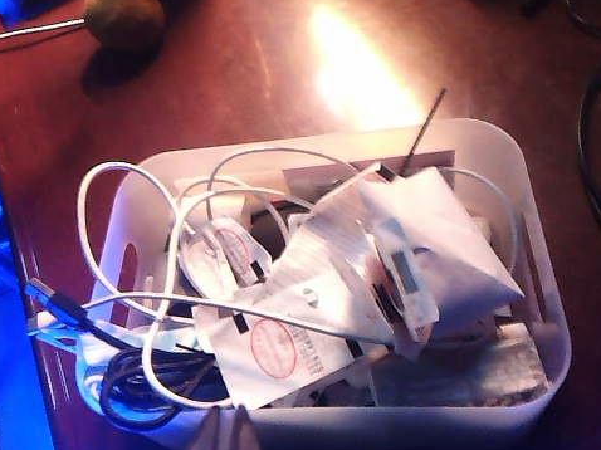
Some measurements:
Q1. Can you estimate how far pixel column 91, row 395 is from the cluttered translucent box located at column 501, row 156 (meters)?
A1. 0.235 meters.

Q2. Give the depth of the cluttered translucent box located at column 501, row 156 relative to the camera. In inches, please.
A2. 12.0 inches.

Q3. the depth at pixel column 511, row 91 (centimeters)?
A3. 41.9 centimeters.

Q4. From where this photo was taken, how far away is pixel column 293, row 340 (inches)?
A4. 11.1 inches.

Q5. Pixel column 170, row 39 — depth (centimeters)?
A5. 52.3 centimeters.

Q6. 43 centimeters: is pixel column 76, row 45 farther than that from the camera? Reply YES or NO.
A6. YES.

